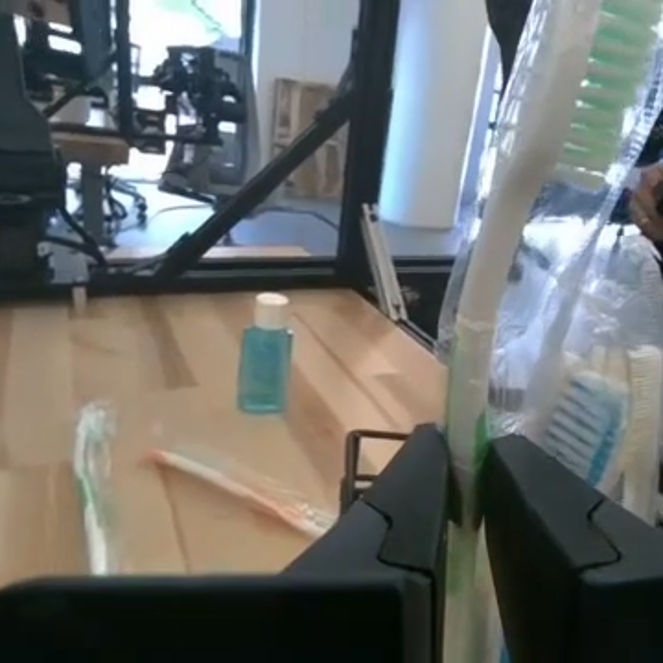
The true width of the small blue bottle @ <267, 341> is 36mm.
